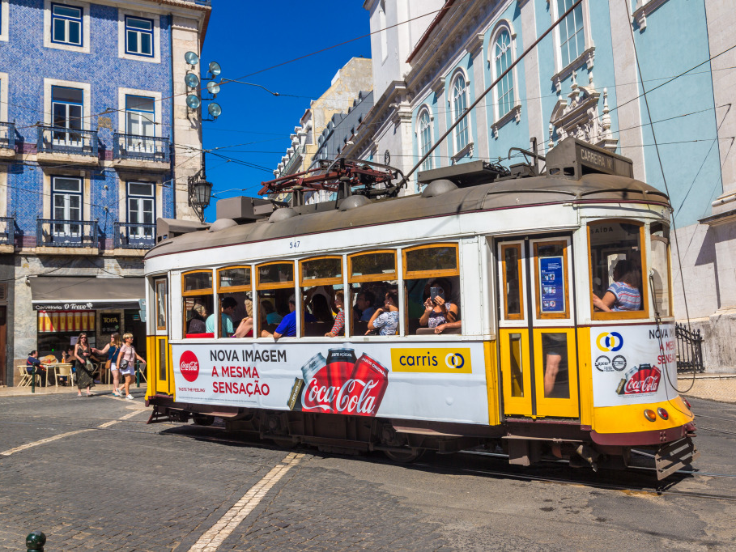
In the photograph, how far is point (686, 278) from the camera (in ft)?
54.8

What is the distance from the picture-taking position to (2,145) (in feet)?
79.4

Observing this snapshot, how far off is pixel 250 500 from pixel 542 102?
17566 mm

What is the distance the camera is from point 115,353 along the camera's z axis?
19956mm

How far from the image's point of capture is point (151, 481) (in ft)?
25.0

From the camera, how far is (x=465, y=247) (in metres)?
7.42

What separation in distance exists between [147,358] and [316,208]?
4.15 m

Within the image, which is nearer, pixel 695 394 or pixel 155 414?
pixel 155 414

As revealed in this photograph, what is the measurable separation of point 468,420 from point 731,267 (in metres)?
10.7

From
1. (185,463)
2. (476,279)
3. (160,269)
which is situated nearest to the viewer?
(476,279)

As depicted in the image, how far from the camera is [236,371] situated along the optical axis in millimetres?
9825

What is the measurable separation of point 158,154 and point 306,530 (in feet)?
74.9

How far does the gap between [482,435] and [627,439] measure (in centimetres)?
142

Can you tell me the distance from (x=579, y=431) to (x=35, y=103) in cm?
2404

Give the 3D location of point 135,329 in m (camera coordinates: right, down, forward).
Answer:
(-8.44, 1.95, 25.64)

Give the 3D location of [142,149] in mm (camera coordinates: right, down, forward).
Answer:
(-8390, -4706, 26236)

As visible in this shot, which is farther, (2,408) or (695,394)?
(2,408)

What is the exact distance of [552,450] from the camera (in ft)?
22.9

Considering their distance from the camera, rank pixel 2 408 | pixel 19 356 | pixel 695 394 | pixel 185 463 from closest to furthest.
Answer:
1. pixel 185 463
2. pixel 695 394
3. pixel 2 408
4. pixel 19 356

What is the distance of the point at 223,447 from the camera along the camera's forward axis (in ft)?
32.4

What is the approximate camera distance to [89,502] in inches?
266

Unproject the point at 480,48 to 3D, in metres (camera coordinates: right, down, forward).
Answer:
(3.94, -7.94, 24.73)
